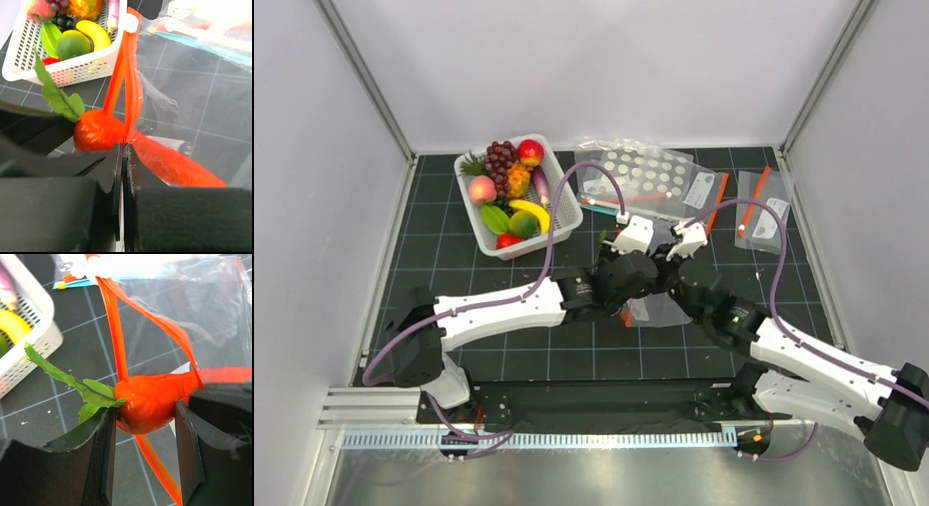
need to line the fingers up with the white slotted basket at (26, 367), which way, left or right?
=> left
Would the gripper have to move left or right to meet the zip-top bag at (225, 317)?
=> right
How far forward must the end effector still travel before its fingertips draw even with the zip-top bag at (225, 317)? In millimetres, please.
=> 213
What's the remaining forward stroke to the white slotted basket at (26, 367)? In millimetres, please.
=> 145
